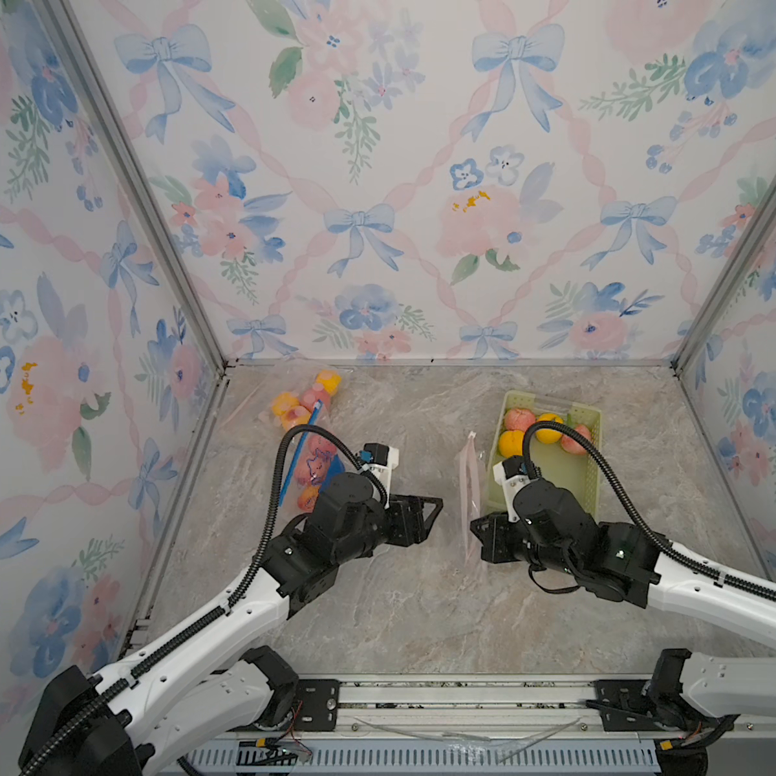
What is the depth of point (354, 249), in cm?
102.4
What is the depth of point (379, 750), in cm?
72.1
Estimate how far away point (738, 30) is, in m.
0.739
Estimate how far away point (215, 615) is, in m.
0.493
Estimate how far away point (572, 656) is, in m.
0.807
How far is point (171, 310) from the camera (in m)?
1.059
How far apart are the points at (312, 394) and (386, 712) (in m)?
0.636
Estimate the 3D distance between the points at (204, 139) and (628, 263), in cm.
86.8
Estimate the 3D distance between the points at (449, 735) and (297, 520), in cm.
42.4
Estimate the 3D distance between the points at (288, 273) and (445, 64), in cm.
50.9
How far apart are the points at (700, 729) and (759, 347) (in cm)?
71.4
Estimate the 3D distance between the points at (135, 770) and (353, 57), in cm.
95.3
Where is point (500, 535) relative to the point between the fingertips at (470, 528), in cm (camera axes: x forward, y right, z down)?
-9.9, 3.1, -1.4
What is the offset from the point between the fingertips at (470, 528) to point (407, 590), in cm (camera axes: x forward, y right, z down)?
11.4, -10.3, 13.9
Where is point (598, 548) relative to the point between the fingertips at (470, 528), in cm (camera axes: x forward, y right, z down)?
-19.2, 13.1, -2.2
